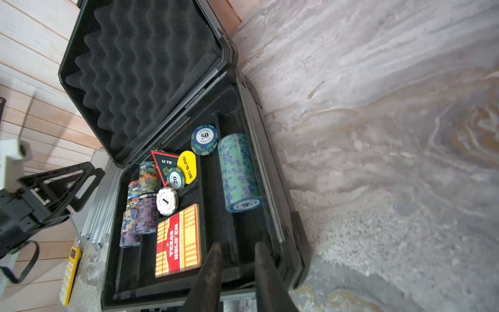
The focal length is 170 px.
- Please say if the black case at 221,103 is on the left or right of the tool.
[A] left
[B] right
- A
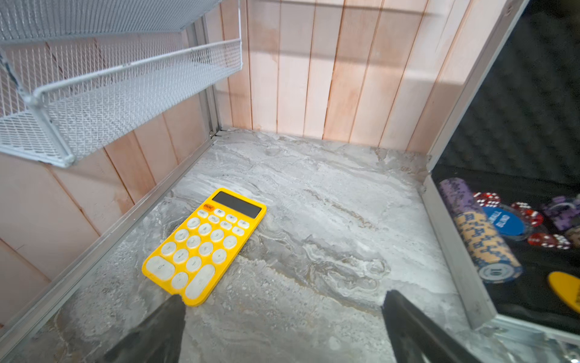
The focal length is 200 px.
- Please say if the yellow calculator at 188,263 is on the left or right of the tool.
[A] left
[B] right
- A
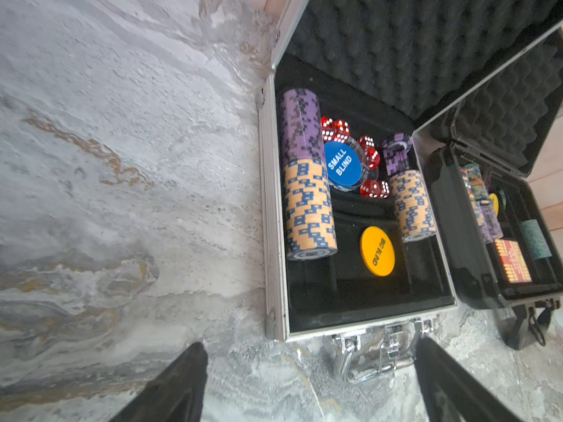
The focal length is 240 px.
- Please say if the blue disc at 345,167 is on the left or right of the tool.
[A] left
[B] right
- B
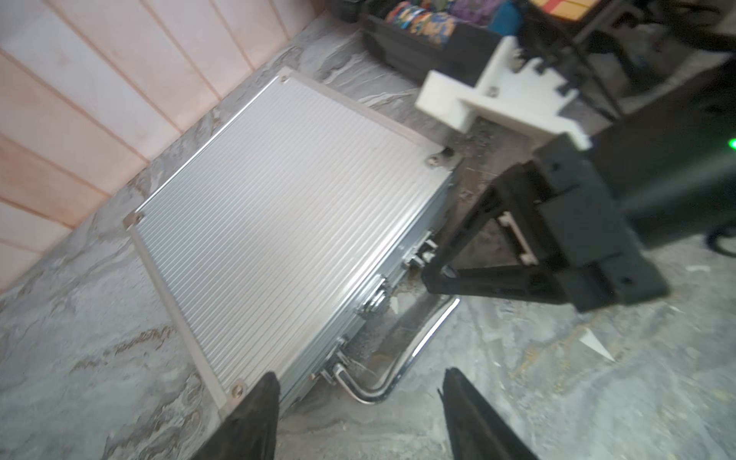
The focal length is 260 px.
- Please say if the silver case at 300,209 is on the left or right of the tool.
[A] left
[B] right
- A
